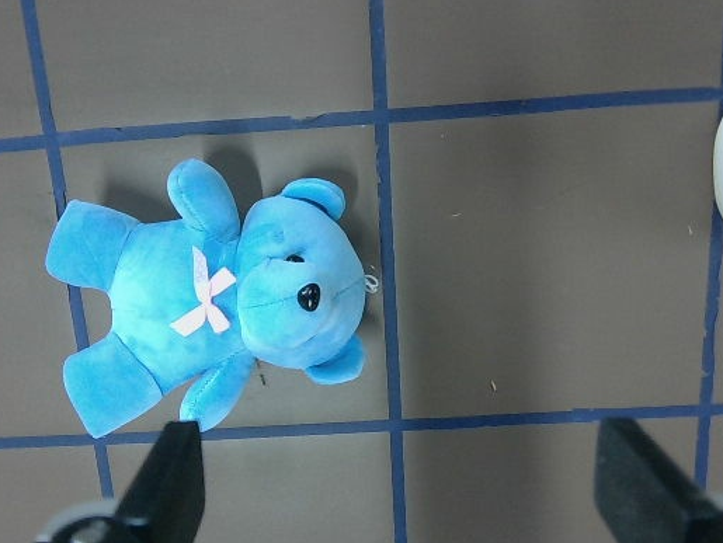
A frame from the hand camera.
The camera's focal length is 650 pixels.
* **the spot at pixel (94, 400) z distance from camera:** 17 inches
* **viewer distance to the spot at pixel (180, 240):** 17 inches
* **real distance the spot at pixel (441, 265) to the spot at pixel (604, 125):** 6 inches
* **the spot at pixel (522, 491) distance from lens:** 20 inches
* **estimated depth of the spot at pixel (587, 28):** 18 inches
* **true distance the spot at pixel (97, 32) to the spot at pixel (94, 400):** 10 inches
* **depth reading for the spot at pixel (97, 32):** 18 inches
